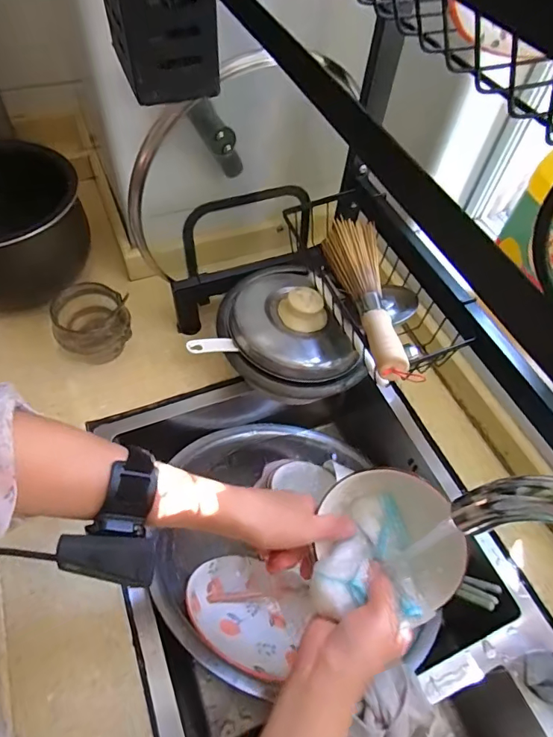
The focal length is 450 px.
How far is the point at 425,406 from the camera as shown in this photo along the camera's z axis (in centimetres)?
62.0

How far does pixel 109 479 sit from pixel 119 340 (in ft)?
0.925

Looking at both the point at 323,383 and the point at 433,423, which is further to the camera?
the point at 433,423

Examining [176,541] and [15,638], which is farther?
[176,541]

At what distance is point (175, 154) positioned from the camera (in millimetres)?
654

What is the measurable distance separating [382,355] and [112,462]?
0.238 metres

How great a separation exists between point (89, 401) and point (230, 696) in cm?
41.1

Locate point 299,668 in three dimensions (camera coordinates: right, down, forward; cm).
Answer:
(1.7, 22.7, 34.6)

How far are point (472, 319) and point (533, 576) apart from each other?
0.301m

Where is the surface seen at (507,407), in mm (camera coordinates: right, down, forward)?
(288, 49, 570)

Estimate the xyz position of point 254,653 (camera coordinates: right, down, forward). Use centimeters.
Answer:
(-2.5, 31.1, 50.0)

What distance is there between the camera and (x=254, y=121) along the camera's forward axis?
62.2cm

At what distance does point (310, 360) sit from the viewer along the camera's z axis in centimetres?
51.7

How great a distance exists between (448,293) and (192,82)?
326 millimetres

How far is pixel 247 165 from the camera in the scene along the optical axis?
671 mm

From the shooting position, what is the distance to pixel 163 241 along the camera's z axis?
2.219 ft

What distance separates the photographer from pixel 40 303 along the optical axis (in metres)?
0.650

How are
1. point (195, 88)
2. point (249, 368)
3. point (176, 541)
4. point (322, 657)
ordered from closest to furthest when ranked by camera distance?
1. point (195, 88)
2. point (322, 657)
3. point (249, 368)
4. point (176, 541)

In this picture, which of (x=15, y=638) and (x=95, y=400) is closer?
(x=15, y=638)

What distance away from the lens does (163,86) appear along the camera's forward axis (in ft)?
0.852

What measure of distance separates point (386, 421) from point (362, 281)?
38.8cm

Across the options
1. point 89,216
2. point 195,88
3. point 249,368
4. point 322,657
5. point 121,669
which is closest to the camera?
point 195,88

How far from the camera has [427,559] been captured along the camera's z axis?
39.4cm
